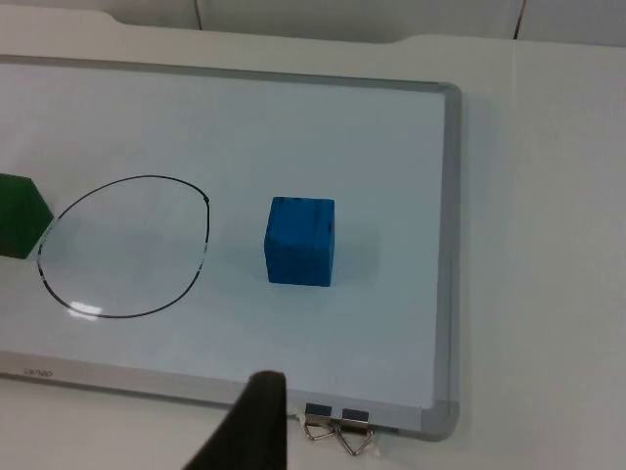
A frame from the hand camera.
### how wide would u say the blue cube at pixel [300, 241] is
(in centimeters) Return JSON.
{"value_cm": 5.0}

